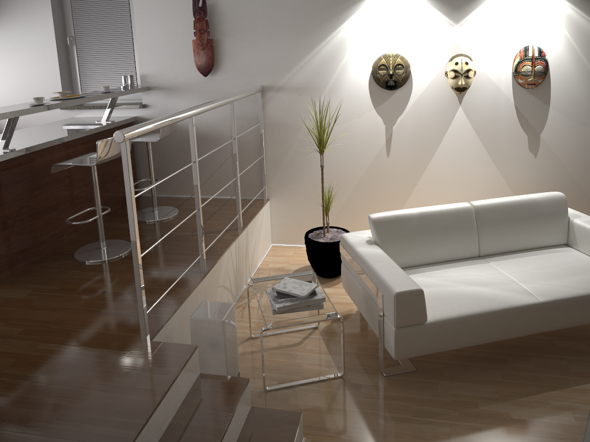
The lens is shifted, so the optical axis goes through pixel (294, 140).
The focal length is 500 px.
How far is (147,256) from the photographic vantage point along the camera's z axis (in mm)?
3486

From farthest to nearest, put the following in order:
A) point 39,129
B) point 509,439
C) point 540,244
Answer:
point 39,129 > point 540,244 > point 509,439

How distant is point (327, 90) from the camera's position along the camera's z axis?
14.3 feet

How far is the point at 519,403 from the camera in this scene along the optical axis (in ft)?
8.44

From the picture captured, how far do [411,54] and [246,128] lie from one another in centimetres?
158

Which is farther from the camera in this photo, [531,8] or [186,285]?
[531,8]

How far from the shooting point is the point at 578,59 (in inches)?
154

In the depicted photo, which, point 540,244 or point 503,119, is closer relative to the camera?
point 540,244

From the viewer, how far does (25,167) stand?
11.2 ft

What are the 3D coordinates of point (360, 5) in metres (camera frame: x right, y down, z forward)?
(0.54, -1.12, 4.18)

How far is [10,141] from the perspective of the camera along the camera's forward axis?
3.65m

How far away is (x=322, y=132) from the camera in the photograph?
400 cm

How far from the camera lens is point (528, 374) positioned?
279 cm

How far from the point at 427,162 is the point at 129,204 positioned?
108 inches

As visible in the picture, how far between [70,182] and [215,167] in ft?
4.27

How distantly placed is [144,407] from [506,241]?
2495 millimetres

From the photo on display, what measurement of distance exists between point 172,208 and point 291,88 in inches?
58.7

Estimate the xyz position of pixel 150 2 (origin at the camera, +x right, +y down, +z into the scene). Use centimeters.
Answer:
(-131, -125, 455)

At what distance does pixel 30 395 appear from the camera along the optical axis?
2.11 meters

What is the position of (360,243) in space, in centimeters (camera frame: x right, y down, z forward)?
(42, 66, 322)

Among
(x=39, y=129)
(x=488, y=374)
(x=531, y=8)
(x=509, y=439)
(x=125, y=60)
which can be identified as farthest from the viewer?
(x=125, y=60)

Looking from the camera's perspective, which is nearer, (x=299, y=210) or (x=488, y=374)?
(x=488, y=374)

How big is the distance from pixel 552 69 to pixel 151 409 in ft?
11.9
